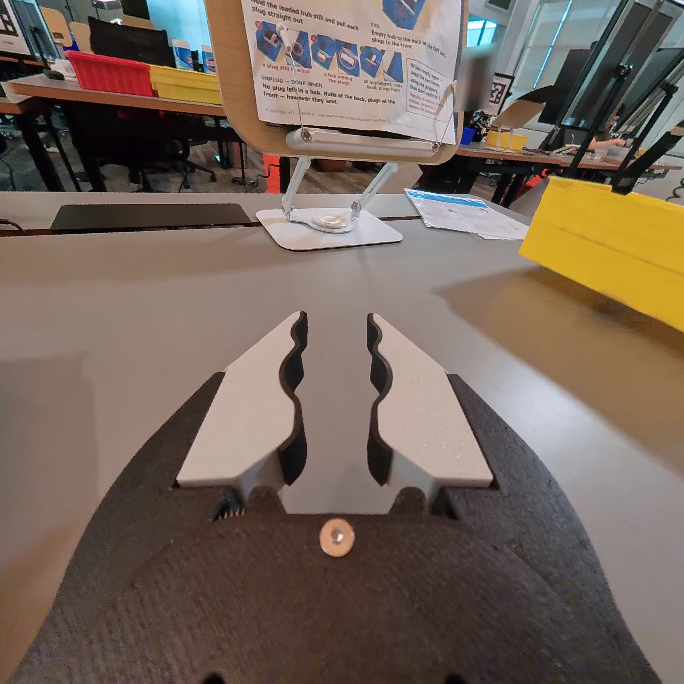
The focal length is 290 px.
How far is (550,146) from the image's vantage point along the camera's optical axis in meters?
3.471

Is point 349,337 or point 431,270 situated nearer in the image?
point 349,337

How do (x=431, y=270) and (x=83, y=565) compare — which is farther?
(x=431, y=270)

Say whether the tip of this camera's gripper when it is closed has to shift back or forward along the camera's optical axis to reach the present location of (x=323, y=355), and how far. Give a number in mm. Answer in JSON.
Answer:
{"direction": "forward", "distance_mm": 109}

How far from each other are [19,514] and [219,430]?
0.163 meters

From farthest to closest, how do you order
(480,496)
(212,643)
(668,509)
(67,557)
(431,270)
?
1. (431,270)
2. (668,509)
3. (67,557)
4. (480,496)
5. (212,643)

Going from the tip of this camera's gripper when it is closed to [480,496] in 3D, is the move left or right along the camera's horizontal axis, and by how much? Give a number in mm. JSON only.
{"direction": "right", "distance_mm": 29}

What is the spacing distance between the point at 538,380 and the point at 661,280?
0.197 meters

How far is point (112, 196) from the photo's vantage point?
1.579 feet

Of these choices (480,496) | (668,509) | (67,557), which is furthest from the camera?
(668,509)

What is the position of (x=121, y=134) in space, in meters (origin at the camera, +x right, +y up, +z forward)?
(-1.034, 0.971, 1.345)

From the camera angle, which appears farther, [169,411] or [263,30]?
[263,30]

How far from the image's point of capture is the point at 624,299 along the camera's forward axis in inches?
13.65

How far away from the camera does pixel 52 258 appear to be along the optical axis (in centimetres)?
32.0

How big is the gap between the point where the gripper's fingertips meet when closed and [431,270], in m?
0.317

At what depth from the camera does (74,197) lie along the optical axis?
0.456 m

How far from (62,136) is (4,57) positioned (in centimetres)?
199.1

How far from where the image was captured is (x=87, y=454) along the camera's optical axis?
0.560ft

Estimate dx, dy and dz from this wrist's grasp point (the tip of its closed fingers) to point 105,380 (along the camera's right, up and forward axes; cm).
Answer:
(-17.4, -4.3, 5.8)

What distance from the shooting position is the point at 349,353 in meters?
0.268

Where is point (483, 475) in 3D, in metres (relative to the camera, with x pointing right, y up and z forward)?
(0.032, -0.030, 0.064)

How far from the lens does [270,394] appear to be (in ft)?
0.278

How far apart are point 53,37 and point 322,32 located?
3280mm

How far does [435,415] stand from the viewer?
0.079m

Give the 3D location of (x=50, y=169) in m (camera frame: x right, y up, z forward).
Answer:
(-1.435, 0.848, 1.410)

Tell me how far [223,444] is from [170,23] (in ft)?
25.020

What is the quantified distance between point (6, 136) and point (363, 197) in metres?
4.783
